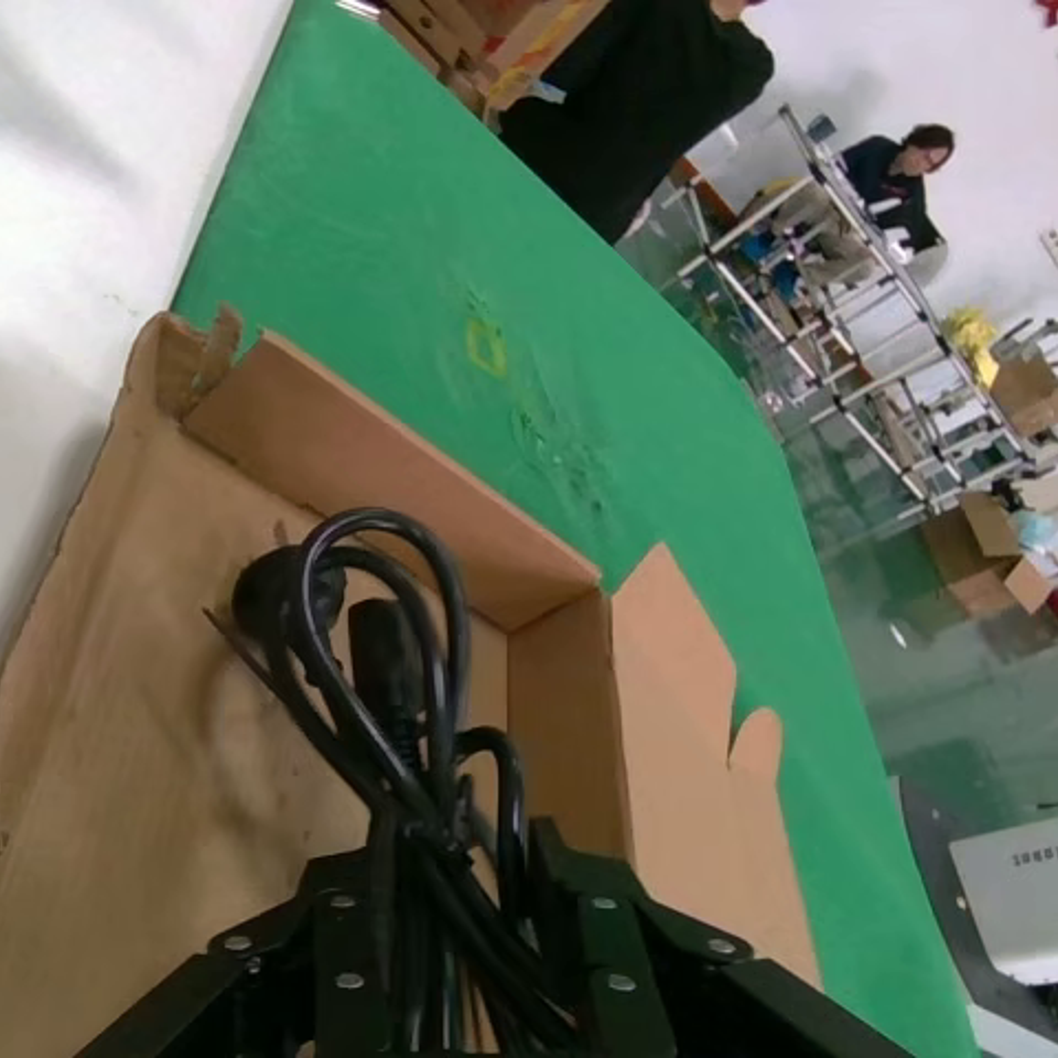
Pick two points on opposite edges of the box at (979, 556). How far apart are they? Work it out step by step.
Real size ≈ 58.2 cm
Edges: (953, 513), (1010, 607)
Size in the image = √((1010 - 953)² + (607 - 513)²) = 110 px
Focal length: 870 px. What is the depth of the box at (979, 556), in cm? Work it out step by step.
Distance from the camera = focal length · real size / size in the image = 870 · 58.2 / 110 = 460.3 cm
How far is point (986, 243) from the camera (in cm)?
469.6
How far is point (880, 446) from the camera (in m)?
4.804
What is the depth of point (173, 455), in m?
0.296
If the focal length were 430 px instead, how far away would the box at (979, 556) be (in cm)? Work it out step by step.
Distance from the camera = focal length · real size / size in the image = 430 · 58.2 / 110 = 227.5 cm
